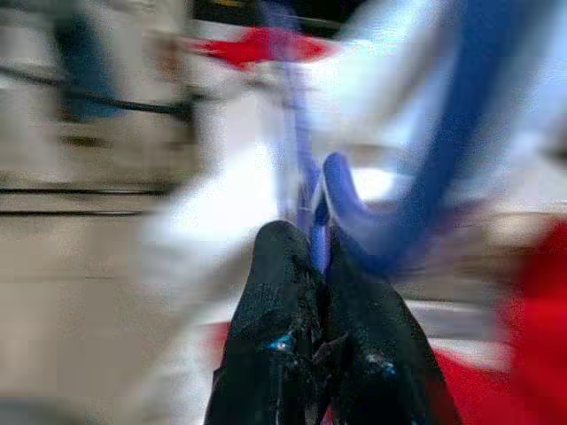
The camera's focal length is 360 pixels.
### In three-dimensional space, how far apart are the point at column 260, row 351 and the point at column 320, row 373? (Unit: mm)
12 millimeters.

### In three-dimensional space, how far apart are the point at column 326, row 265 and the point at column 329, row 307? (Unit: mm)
13 millimeters.

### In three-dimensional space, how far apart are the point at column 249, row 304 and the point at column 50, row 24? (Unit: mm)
1102 millimeters.

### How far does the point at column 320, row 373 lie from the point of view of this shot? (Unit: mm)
60 millimeters.

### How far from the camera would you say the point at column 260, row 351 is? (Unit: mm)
56 millimeters.

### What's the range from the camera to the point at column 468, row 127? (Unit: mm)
65 millimeters.

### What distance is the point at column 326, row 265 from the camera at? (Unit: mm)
79 millimeters.

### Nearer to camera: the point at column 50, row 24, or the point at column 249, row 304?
The point at column 249, row 304.

